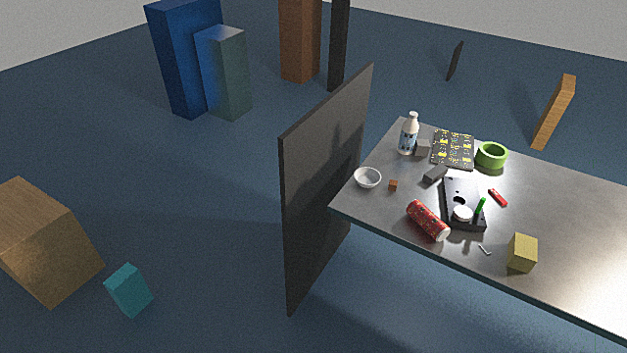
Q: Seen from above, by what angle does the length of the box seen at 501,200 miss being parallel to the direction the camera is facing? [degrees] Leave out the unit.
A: 19
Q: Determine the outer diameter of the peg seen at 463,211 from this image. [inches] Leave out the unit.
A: 2.1
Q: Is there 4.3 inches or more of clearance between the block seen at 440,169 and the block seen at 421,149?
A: No.
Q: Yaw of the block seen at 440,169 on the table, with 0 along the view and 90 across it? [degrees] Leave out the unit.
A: 48
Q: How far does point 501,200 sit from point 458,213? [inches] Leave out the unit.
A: 7.7
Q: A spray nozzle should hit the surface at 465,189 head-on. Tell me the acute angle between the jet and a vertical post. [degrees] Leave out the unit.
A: 0
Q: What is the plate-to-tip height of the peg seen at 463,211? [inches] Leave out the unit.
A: 0.6
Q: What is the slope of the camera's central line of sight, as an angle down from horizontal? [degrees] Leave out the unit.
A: 41
